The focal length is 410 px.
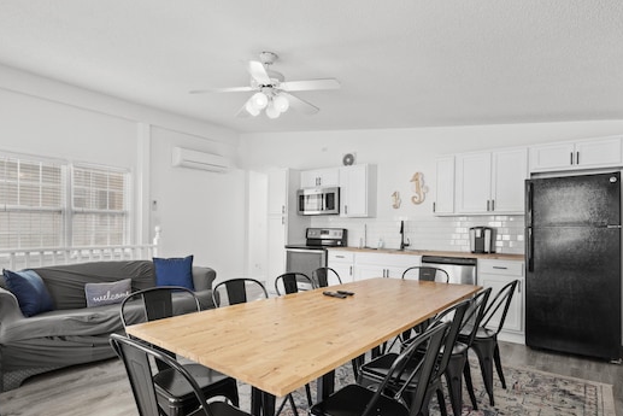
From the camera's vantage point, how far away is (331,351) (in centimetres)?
162

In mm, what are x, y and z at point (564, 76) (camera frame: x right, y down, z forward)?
(2038, -1056, 3387)

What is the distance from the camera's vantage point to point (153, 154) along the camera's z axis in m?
5.49

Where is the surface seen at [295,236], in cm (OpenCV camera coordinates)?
(-26, 48, 667)

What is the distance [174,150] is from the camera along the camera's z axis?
18.8 feet

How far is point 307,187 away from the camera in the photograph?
21.7 ft

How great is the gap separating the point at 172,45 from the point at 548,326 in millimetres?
4321

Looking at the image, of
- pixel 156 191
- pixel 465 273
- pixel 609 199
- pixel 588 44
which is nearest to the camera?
pixel 588 44

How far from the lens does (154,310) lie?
2.41 metres

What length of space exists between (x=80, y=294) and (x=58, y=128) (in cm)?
192

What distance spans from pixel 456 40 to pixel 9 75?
4.21 meters

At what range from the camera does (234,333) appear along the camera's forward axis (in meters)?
1.88

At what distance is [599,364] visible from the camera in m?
3.80

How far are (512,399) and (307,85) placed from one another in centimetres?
273

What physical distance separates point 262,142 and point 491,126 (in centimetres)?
357

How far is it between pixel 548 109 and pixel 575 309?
2009mm

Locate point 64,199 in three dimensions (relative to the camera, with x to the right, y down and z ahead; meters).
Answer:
(-2.84, -0.09, 4.63)

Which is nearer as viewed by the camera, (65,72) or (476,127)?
(65,72)

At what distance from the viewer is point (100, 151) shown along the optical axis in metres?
4.93

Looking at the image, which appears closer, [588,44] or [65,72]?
[588,44]

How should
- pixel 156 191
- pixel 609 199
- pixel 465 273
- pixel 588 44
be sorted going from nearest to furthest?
pixel 588 44, pixel 609 199, pixel 465 273, pixel 156 191

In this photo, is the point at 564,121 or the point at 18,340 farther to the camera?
the point at 564,121

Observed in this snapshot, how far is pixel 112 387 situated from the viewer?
3033 mm
